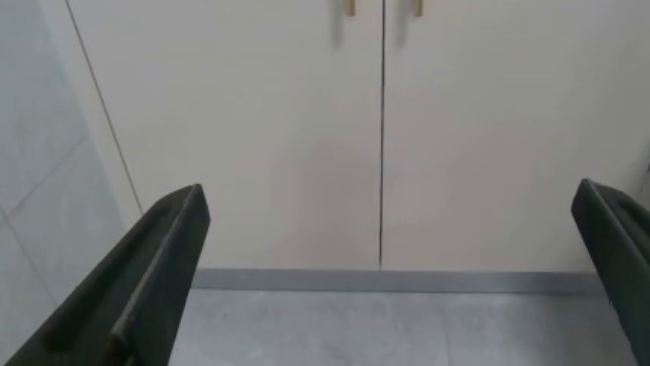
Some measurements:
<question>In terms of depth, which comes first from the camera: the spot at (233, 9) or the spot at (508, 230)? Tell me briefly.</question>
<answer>The closer one is the spot at (233, 9).</answer>
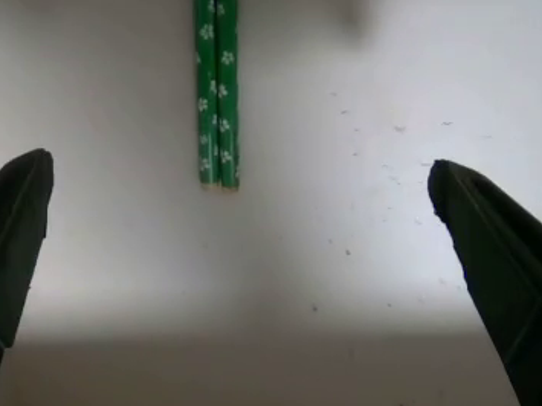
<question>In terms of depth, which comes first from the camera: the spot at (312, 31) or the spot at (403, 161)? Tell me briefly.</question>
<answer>The closer one is the spot at (312, 31).</answer>
